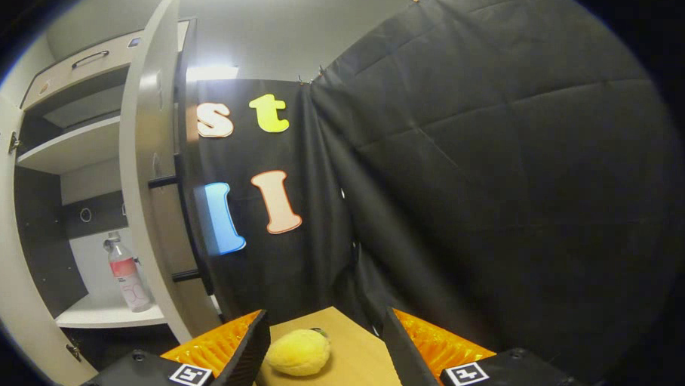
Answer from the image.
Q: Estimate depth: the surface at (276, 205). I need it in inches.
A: Depth: 39.4 inches.
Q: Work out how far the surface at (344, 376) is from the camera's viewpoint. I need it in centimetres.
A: 48.6 centimetres from the camera.
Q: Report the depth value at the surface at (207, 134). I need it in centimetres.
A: It's 86.6 centimetres away.
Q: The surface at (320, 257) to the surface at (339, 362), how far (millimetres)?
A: Looks like 546 millimetres.
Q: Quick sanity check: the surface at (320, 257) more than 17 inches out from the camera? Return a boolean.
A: True
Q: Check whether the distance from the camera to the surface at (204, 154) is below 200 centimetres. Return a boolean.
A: True
